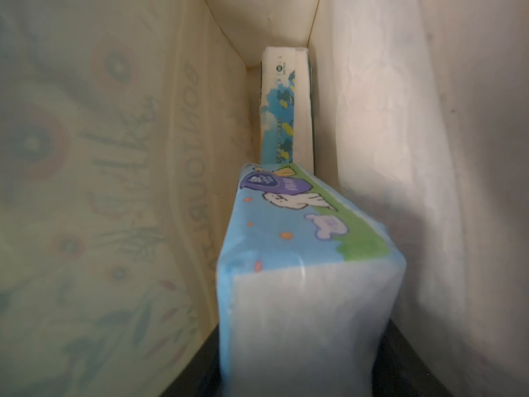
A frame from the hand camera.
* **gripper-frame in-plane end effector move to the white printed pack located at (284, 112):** 1.9 cm to the left, 5.7 cm up
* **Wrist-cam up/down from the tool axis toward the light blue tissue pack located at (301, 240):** up
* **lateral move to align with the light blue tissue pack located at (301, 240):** 0.4 cm to the left
